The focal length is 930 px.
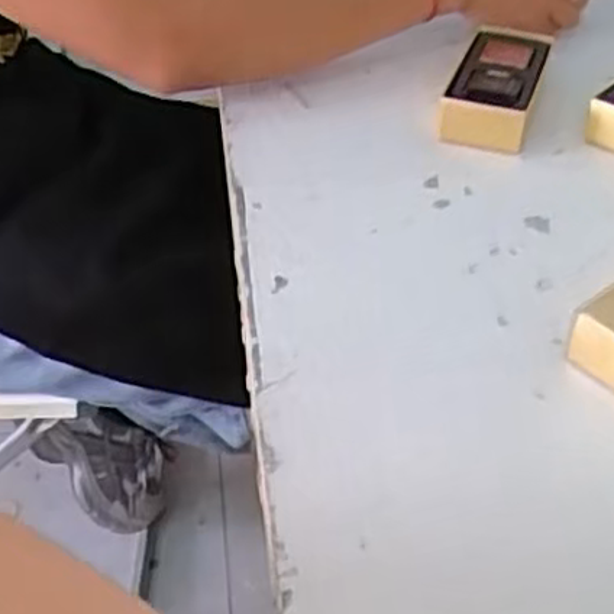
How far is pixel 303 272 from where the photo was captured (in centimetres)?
51.2

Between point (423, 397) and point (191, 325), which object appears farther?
point (191, 325)

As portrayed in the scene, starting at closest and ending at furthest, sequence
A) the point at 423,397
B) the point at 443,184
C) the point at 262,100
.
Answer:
the point at 423,397 → the point at 443,184 → the point at 262,100

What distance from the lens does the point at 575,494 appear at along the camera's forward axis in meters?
0.398

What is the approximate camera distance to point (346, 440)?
420 millimetres

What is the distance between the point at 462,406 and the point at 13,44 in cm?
55.4

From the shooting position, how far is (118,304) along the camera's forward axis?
775 mm

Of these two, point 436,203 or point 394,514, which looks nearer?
point 394,514

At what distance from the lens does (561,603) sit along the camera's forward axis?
367 millimetres

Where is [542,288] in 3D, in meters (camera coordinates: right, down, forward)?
(0.129, -0.010, 0.511)

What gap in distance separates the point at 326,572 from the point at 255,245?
21.7cm

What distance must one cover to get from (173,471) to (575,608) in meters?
0.962

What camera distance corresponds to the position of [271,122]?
627 millimetres

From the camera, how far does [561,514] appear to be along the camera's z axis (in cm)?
39.1

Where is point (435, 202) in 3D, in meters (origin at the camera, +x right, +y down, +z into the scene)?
(0.077, -0.063, 0.557)

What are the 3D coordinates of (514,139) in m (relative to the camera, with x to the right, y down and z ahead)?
(0.133, -0.107, 0.599)

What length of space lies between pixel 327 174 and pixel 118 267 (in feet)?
0.834

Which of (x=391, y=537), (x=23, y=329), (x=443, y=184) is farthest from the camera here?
(x=23, y=329)

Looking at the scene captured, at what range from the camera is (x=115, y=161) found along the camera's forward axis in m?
0.864

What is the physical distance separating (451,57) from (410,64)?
0.097ft

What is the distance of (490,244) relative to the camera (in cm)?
53.1

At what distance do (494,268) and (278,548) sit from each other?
216 mm

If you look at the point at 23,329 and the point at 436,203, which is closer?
the point at 436,203
